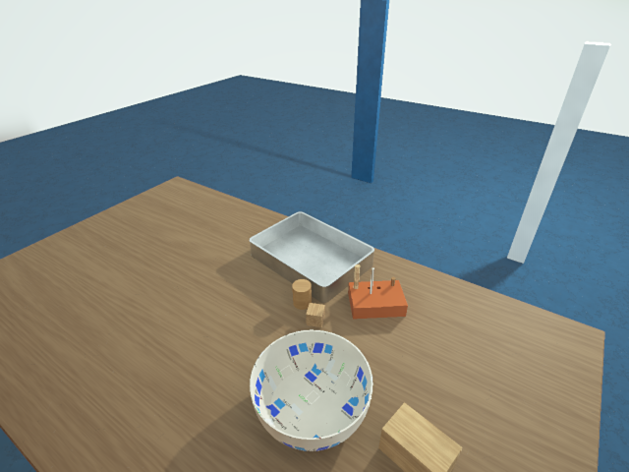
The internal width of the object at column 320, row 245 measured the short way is 0.153 meters.
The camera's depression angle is 35°.
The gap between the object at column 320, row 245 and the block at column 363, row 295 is 0.012 meters.
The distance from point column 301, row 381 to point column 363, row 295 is 0.194 meters.
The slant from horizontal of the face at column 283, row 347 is 83°.
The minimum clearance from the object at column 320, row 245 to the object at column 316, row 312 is 0.032 meters.
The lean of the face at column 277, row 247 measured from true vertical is 90°.
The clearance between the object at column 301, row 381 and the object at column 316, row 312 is 0.067 meters.
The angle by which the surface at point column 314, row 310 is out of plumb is 88°.
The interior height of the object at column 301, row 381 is 0.064 meters.
